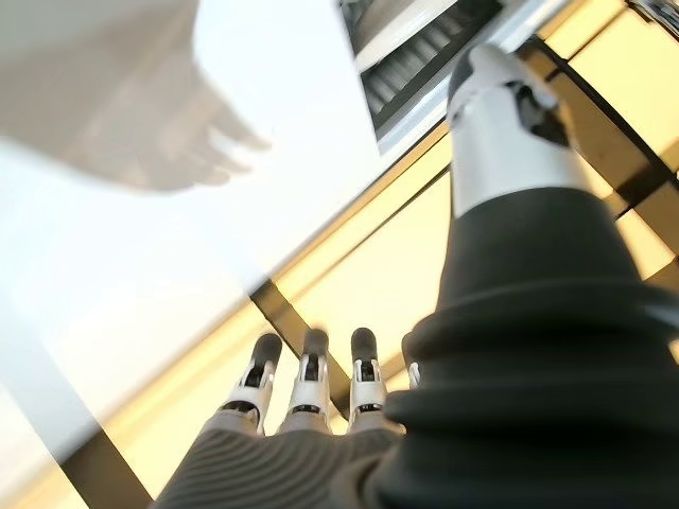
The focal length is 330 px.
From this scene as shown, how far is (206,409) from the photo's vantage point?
664mm

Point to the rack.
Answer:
(424, 48)

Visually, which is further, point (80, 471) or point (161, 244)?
point (80, 471)

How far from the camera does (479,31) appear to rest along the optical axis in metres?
0.386

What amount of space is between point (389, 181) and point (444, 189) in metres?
0.092

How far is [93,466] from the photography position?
70.1cm

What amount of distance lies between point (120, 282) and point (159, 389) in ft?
1.733

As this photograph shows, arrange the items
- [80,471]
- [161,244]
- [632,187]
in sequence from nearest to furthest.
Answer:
[161,244] < [632,187] < [80,471]

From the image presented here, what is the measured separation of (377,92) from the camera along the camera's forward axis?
1.323ft

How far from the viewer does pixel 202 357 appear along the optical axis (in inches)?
25.79

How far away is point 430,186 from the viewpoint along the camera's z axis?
0.551 m

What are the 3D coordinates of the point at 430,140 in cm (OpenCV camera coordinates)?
(15.5, -20.0, 53.9)

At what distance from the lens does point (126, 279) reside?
0.877 feet

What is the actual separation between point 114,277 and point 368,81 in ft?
1.145

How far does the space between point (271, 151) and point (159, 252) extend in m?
0.125

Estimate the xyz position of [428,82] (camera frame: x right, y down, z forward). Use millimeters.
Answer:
(113, -222, 403)

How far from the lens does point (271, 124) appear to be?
0.232 m
